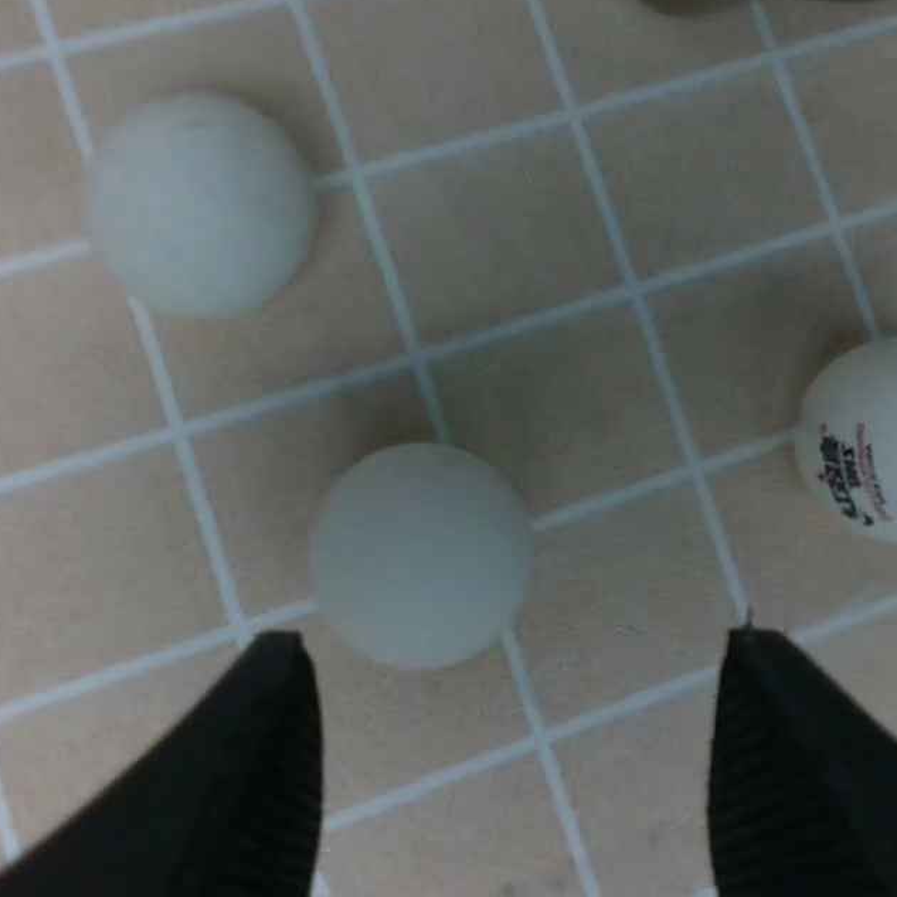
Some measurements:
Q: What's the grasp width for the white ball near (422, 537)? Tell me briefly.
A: Best guess: 4 cm.
